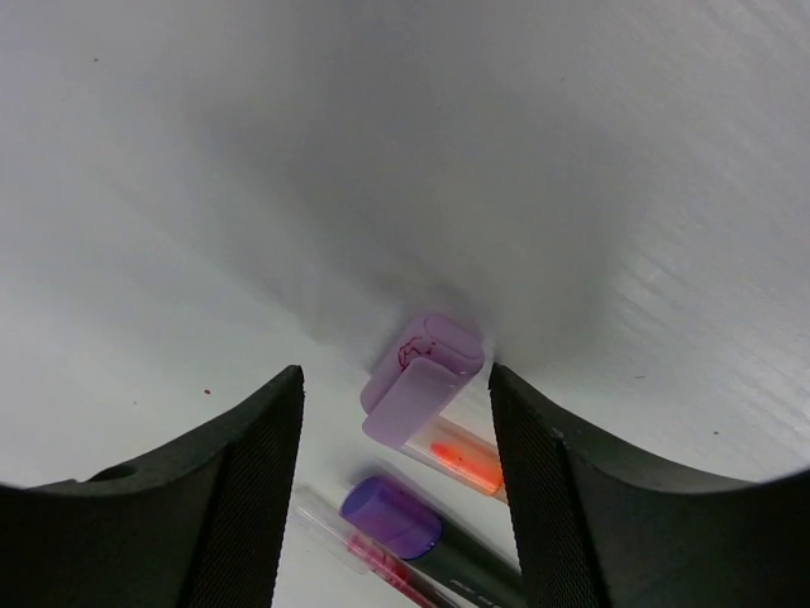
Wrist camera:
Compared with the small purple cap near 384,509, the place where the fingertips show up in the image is higher.
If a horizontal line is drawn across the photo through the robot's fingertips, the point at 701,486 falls below it.
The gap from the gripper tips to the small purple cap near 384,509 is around 7 cm.
